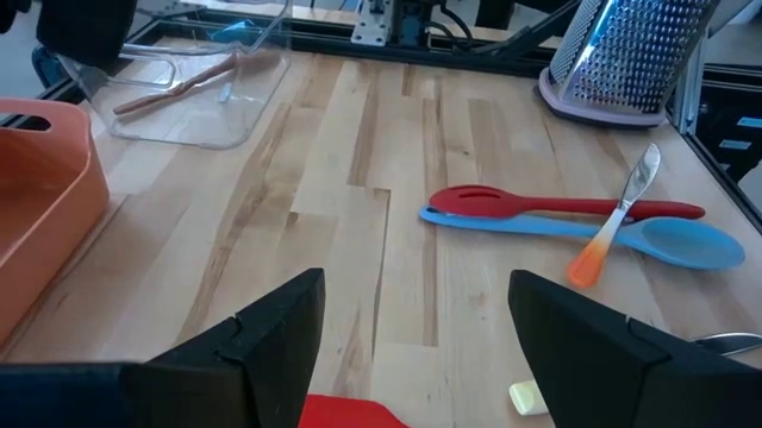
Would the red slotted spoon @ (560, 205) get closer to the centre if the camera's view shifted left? no
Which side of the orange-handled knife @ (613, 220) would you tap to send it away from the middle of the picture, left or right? left
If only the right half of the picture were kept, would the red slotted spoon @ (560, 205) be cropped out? no
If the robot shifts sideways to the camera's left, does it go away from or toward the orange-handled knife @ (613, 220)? away from
